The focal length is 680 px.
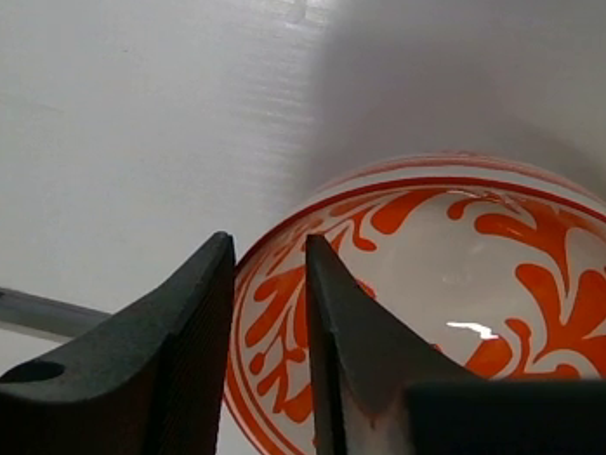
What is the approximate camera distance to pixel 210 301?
0.361 ft

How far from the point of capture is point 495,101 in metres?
0.180

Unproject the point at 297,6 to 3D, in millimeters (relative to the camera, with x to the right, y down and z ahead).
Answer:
(-1, -59, 176)

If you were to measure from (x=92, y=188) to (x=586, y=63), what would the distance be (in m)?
0.155

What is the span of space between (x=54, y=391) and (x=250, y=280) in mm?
97

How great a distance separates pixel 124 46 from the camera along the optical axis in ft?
0.634

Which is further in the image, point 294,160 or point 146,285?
point 146,285

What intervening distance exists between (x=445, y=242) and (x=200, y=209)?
79 mm

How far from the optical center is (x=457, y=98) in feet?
0.597

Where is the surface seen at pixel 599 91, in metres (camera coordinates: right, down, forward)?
(0.077, -0.035, 0.173)

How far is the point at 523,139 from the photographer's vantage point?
0.185m

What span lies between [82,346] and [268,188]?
128 millimetres

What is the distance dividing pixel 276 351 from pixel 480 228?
65 mm

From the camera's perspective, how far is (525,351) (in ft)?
0.654

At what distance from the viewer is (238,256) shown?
227mm

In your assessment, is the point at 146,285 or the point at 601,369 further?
the point at 146,285

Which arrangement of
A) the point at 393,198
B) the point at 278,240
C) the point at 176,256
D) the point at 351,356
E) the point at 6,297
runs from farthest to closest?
the point at 6,297 → the point at 176,256 → the point at 393,198 → the point at 278,240 → the point at 351,356

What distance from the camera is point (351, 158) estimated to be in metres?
0.198

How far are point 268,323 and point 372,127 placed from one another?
0.062 m

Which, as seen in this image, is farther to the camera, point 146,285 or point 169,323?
point 146,285

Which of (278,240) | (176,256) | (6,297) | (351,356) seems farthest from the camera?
(6,297)

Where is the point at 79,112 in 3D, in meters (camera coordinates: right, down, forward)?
(-0.070, -0.036, 0.209)

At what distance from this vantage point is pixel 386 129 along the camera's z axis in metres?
0.191
